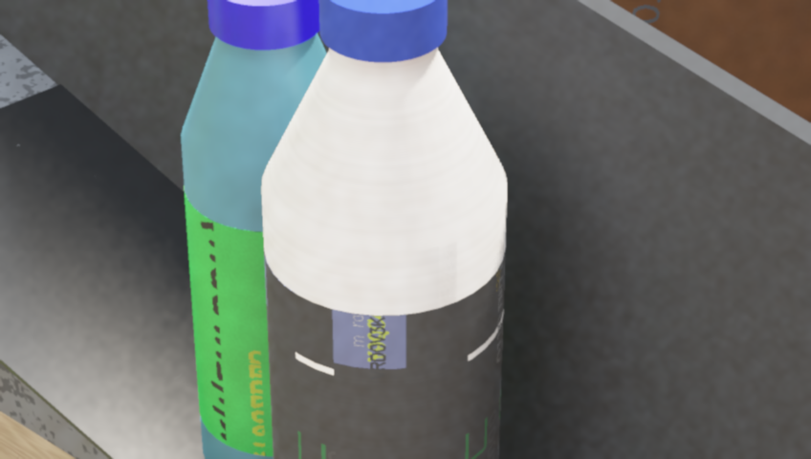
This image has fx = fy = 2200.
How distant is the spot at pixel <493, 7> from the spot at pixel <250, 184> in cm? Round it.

About 8 cm.

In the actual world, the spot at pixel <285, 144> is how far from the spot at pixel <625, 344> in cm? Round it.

About 11 cm.

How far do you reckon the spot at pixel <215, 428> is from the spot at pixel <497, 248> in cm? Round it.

About 13 cm.

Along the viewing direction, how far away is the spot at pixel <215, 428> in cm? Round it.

About 64 cm.

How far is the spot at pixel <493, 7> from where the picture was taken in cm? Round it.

About 57 cm.

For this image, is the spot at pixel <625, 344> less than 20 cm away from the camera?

No.

